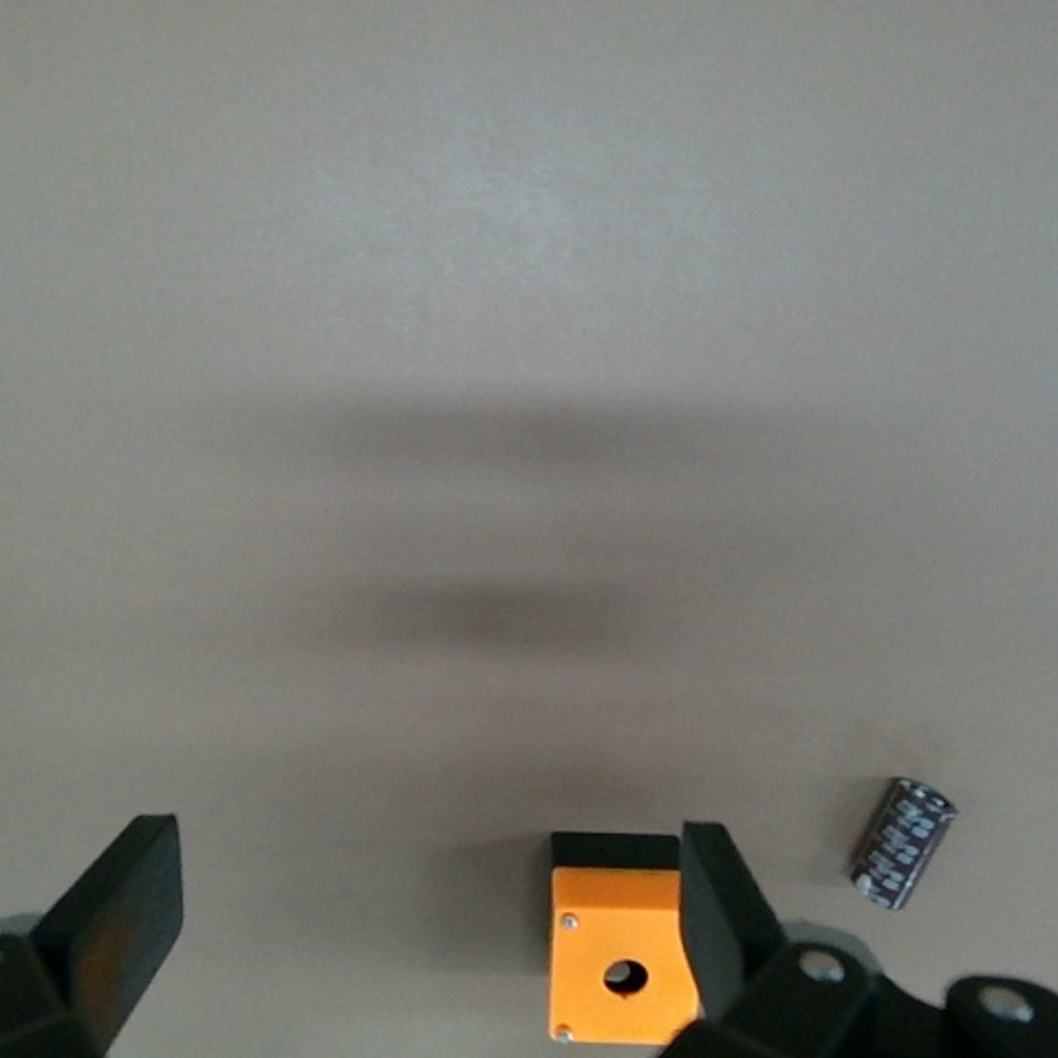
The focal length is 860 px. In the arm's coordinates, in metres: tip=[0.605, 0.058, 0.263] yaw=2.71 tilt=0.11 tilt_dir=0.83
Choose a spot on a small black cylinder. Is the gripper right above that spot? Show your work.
Small black cylinder: at (904, 840)
Going straight down, the gripper lands at: (484, 539)
Offset right in the picture: about 0.212 m
Offset up in the picture: about -0.154 m
Picture right, in the arm's axes = (cos(yaw), sin(yaw)) = (cos(2.71), sin(2.71)) = (-0.908, 0.418)
Picture up, in the arm's axes = (-sin(yaw), cos(yaw)) = (-0.418, -0.908)
Move = offset right * picture right + offset up * picture up = 0.212 * (-0.908, 0.418) + (-0.154) * (-0.418, -0.908) = (-0.128, 0.228) m
Target = tip + move = (0.605, 0.058) + (-0.128, 0.228) = (0.477, 0.286) m
Length of the move = sqrt((-0.128)^2 + 0.228^2) = 0.261 m
Lined up (within 0.02 m)? 0.261 >= 0.02, so no
